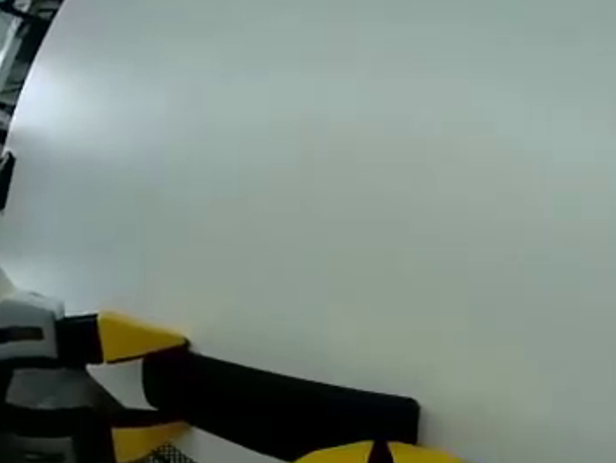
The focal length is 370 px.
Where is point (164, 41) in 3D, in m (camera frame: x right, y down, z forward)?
(-0.116, -0.146, 0.243)

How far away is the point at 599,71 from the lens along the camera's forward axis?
3.92 inches

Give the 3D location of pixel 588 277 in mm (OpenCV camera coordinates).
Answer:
(91, 13, 96)

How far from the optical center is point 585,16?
0.103 meters

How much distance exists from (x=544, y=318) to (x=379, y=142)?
0.090 m

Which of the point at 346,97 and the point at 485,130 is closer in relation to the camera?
the point at 485,130

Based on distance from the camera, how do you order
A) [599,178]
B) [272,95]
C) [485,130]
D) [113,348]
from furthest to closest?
1. [272,95]
2. [113,348]
3. [485,130]
4. [599,178]

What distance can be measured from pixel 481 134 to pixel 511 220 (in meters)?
0.034

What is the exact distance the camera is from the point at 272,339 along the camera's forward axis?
15.5cm

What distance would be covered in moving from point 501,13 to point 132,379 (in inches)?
11.04

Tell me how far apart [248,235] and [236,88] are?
3.25 inches

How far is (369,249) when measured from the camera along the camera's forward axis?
5.42 inches

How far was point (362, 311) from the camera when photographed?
136mm

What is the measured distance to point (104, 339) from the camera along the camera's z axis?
14.5 cm

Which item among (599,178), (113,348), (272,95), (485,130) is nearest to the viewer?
(599,178)

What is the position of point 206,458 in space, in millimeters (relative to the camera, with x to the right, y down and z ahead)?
(-61, 118, 168)

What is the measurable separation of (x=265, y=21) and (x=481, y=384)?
0.209 meters

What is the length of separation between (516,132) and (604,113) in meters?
0.036

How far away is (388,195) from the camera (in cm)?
13.7

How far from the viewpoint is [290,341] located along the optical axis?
0.150 m

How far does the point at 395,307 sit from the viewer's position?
0.424ft

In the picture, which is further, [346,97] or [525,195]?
[346,97]

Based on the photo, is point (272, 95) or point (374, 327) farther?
point (272, 95)
